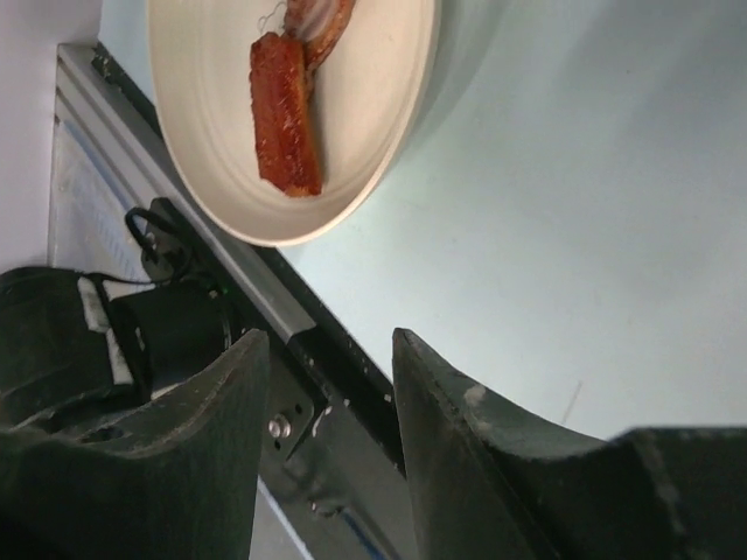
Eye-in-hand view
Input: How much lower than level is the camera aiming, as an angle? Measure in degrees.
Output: 48
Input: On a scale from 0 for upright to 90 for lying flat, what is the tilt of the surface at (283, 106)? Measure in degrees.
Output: 74
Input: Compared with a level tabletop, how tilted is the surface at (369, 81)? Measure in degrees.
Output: 1
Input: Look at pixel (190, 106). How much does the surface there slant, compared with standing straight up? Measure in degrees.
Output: 28
